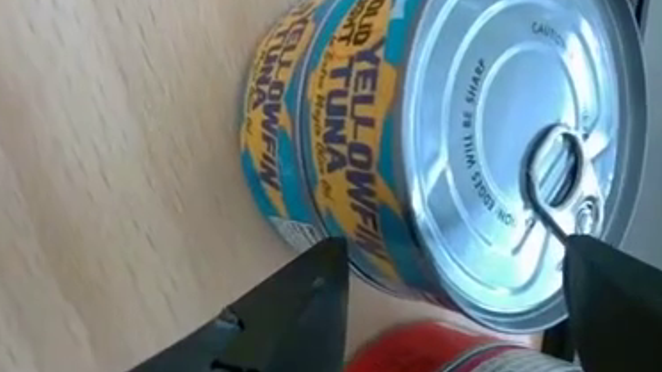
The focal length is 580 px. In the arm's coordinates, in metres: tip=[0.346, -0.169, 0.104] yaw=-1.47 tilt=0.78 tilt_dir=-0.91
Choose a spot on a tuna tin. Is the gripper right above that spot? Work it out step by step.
Tuna tin: at (442, 118)
Where the gripper would land: (439, 263)
Error right in the picture ≈ 0.001 m
Error up in the picture ≈ 0.028 m
Picture right, in the arm's axes = (cos(yaw), sin(yaw)) = (cos(-1.47), sin(-1.47)) = (0.101, -0.995)
Picture up, in the arm's axes = (-sin(yaw), cos(yaw)) = (0.995, 0.101)
Move = error right × picture right + error up × picture up = 0.001 × (0.101, -0.995) + 0.028 × (0.995, 0.101) = (0.028, 0.002) m
Target = tip + move = (0.346, -0.169) + (0.028, 0.002) = (0.374, -0.167) m
Distance to move = √(0.028² + 0.002²) = 0.028 m
Lined up (within 0.02 m)? 0.028 ≥ 0.02, so no
